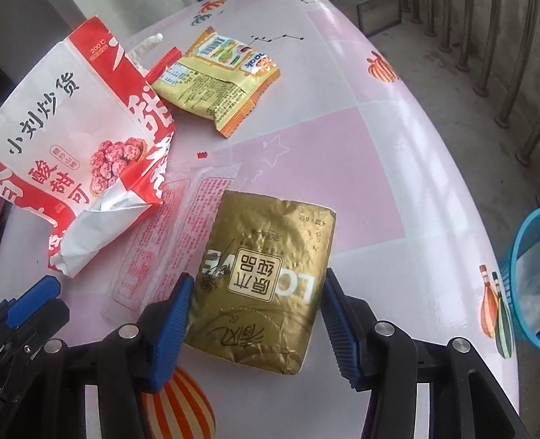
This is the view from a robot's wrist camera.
Prompt: Could you estimate how far the spot at (x=220, y=155) is from the camera? Round it. Write numbers in words.
Response: eight inches

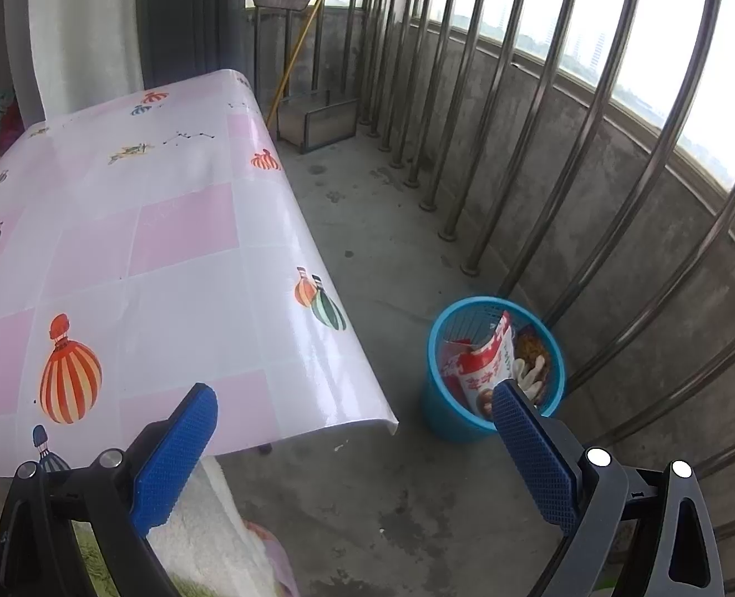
Prompt: Could you estimate how far the spot at (x=289, y=99) is from the camera? Round it. Write numbers in words.
Response: forty-nine inches

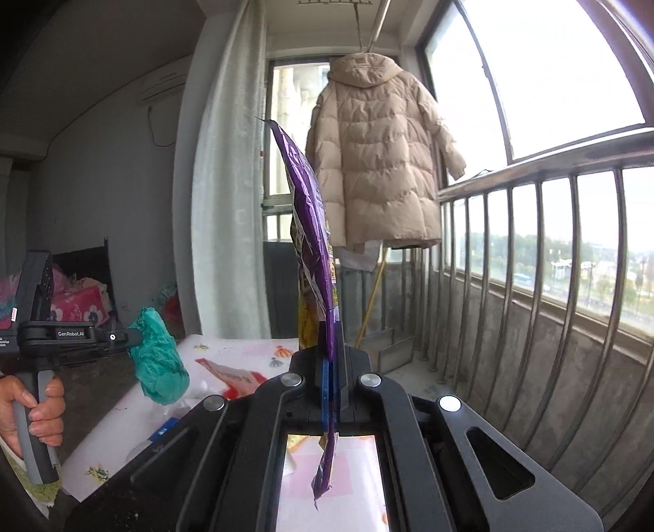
Prompt: Could you estimate how far the spot at (x=278, y=237) is from the camera? Round it. Write numbers in words.
Response: sixty-eight inches

